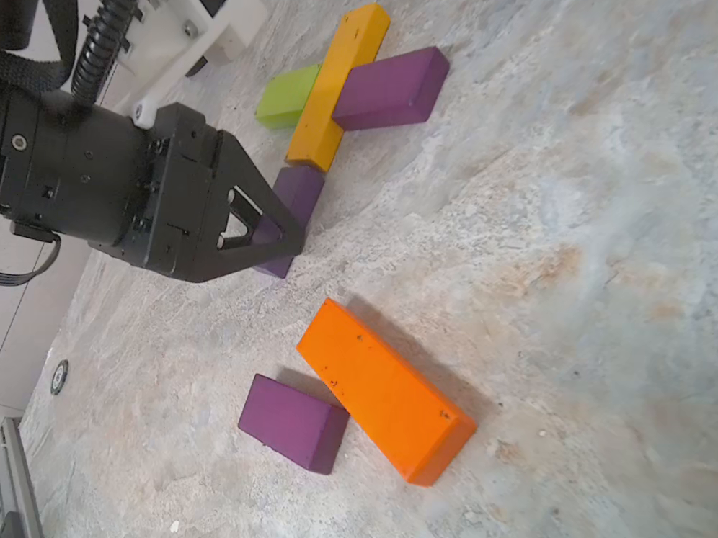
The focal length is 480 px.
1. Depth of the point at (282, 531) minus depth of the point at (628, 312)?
The gap is 49 mm.
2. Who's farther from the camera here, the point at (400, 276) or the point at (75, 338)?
Farther: the point at (75, 338)
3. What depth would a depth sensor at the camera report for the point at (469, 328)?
It's roughly 201 mm from the lens.
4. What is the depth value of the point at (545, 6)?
Depth: 242 mm.
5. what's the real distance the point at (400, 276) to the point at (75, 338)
approx 468 mm
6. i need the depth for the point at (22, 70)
I'd estimate 181 mm.
